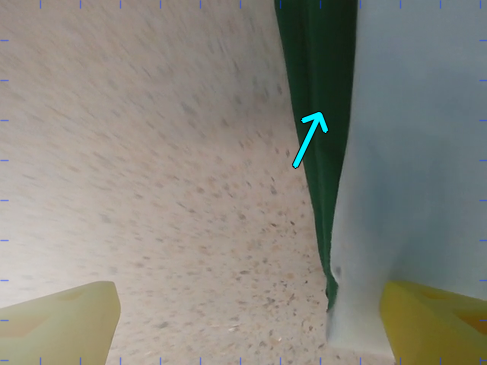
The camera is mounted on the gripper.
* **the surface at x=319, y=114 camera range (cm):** 14.0
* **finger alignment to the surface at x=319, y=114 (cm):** right: 3.4, up: 4.0
